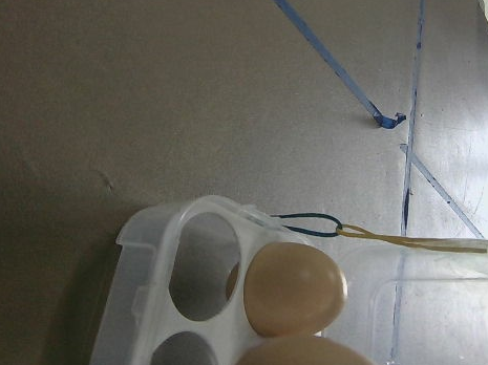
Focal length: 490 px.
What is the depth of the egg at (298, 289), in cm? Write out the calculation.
True size ≈ 4.6 cm
Edges: (244, 289), (345, 289)
Size in the image = 345 - 244 = 101 px
Distance = focal length × true size / size in the image = 490 × 4.6 / 101 = 22.3 cm
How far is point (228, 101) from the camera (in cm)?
26.9
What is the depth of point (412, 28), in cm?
53.4
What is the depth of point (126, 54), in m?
0.22
